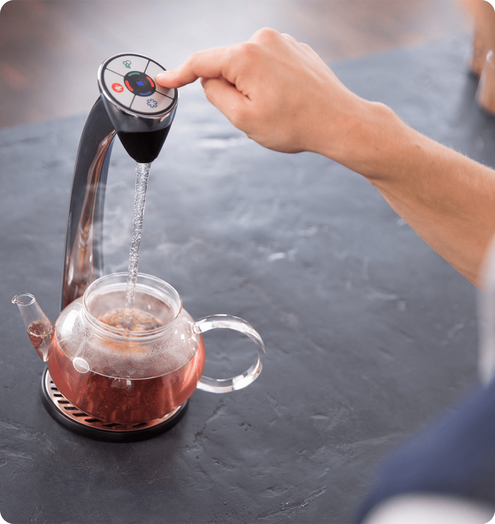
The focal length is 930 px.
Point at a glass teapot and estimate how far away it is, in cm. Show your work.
Pixel: (129, 350)
Edges: (29, 335), (262, 365)
Apparent span = sqrt((262 - 29)^2 + (365 - 335)^2) = 235 px
True span: about 21.0 cm
Depth = focal length * true span / apparent span = 930 * 21.0 / 235 = 83.1 cm
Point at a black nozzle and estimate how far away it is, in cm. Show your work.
Pixel: (144, 143)
Edges: (123, 146), (164, 141)
Apparent span = sqrt((164 - 123)^2 + (146 - 141)^2) = 41 px
True span: about 3.4 cm
Depth = focal length * true span / apparent span = 930 * 3.4 / 41 = 77.1 cm
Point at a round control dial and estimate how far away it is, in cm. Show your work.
Pixel: (135, 84)
Edges: (102, 64), (170, 106)
Apparent span = sqrt((170 - 102)^2 + (106 - 64)^2) = 80 px
True span: about 6.6 cm
Depth = focal length * true span / apparent span = 930 * 6.6 / 80 = 76.7 cm
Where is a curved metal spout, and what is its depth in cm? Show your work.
Pixel: (96, 149)
Edges: (62, 308), (144, 57)
Apparent span = sqrt((144 - 62)^2 + (308 - 57)^2) = 264 px
True span: about 23.0 cm
Depth = focal length * true span / apparent span = 930 * 23.0 / 264 = 81.0 cm
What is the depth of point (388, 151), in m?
0.84
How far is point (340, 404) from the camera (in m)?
0.94
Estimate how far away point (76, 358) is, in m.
0.81
